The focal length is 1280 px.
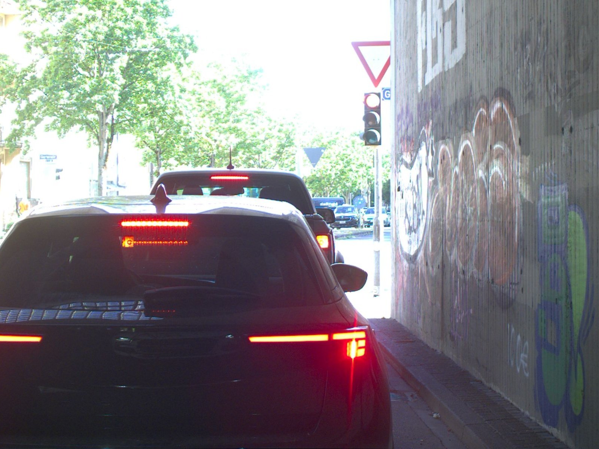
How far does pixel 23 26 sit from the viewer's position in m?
63.9

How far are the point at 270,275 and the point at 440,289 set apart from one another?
8.31 metres

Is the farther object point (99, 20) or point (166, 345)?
point (99, 20)

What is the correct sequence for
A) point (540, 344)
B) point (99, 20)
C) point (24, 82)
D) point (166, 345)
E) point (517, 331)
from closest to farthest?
point (166, 345) < point (540, 344) < point (517, 331) < point (99, 20) < point (24, 82)

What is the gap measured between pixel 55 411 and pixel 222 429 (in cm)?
57

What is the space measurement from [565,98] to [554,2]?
0.65 m

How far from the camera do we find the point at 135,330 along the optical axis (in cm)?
427

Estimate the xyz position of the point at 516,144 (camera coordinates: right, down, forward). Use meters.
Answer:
(1.54, -0.56, 9.11)

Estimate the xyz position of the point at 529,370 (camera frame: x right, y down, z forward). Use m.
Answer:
(1.55, 0.98, 8.68)

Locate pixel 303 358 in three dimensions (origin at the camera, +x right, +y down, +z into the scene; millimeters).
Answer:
(12, 451, 4357)

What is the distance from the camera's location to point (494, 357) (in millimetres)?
9966

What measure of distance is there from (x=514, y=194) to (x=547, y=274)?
1.13 m

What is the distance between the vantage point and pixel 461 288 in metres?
11.5

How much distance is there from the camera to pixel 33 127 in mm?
58257

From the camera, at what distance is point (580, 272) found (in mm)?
7305

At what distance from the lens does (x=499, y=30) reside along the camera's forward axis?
9690mm

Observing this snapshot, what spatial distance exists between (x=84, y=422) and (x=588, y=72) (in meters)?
3.98

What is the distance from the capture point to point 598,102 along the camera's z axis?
22.7 feet

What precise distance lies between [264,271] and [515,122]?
4.85 m

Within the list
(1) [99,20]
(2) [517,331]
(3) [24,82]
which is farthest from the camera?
(3) [24,82]

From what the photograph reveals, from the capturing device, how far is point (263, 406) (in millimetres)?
4329

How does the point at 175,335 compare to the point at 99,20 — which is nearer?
the point at 175,335

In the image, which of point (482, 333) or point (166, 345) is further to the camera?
point (482, 333)
